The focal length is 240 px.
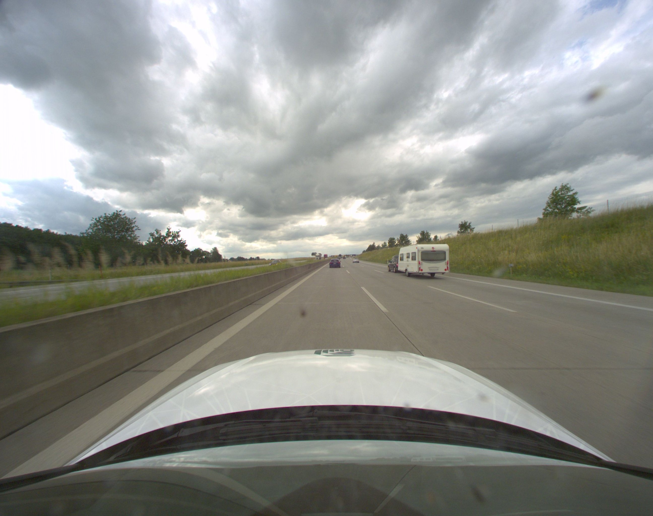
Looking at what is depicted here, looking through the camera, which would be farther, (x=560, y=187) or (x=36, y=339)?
(x=560, y=187)

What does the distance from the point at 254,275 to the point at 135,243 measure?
136ft

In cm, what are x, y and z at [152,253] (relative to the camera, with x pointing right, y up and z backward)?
(-3332, 51, -4544)

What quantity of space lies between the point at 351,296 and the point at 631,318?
24.4 ft

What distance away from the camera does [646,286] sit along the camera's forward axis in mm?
11548

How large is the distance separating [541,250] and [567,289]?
12425 mm

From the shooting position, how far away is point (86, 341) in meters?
2.96

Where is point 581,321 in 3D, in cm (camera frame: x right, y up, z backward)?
(574, -147, -560)

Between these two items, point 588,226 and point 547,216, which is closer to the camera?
point 588,226

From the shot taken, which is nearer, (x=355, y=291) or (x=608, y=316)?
(x=608, y=316)

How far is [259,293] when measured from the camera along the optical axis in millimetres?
9567

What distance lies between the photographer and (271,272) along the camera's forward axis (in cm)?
1203

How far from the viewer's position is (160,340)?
13.6 ft

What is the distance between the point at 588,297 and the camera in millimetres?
8922

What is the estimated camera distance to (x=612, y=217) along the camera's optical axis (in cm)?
2014

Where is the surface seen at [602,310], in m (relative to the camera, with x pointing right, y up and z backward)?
(7.46, -1.47, -6.71)

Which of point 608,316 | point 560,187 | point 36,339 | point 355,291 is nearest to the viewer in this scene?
point 36,339

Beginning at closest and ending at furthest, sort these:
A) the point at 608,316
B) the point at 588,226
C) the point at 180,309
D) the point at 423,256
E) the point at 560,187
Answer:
the point at 180,309, the point at 608,316, the point at 423,256, the point at 588,226, the point at 560,187

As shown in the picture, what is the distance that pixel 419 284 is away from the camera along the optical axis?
13.9 meters

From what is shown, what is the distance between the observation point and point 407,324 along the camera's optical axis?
555cm

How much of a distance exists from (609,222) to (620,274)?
33.6 ft

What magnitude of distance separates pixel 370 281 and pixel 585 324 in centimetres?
1094

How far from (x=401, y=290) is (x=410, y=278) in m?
6.91
